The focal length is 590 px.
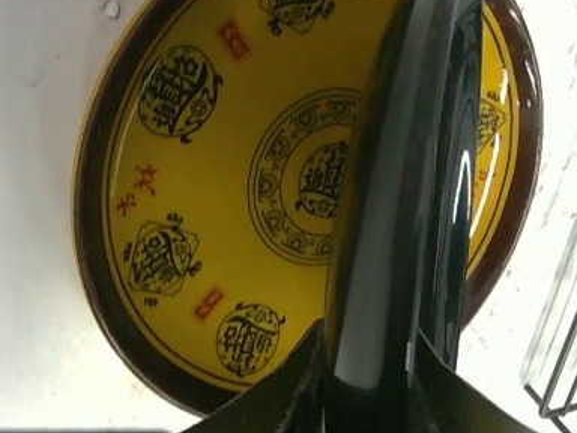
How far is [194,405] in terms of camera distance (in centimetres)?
16.6

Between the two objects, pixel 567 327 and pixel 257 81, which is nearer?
pixel 257 81

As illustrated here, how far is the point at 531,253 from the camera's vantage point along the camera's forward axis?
0.24m

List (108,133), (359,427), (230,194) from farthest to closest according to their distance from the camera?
(230,194)
(108,133)
(359,427)

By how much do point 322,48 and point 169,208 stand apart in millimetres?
58

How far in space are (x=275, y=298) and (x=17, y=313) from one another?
6.8cm

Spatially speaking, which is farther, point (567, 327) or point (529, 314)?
point (567, 327)

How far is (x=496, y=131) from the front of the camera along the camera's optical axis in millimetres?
191

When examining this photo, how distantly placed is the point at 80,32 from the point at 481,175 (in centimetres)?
12.7

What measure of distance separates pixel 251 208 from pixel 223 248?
14 millimetres

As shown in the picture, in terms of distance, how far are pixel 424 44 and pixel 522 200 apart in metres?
0.11

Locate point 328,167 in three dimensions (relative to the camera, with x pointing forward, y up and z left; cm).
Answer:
(17.0, 1.4, -1.2)

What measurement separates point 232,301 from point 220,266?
1.2cm

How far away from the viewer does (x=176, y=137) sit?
0.15m

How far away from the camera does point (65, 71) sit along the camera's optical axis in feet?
0.46

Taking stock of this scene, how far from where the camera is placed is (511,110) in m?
0.19

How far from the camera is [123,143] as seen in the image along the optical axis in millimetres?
146

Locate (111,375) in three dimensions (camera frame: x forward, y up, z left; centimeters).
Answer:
(17.1, -4.5, 4.9)

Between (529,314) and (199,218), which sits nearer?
(199,218)

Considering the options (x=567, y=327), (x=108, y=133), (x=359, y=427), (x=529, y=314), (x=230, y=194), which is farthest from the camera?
(x=567, y=327)

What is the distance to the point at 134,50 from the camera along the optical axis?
0.462 ft

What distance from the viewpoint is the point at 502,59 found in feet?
0.59

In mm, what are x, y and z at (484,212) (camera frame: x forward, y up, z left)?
(200, 1, -69)
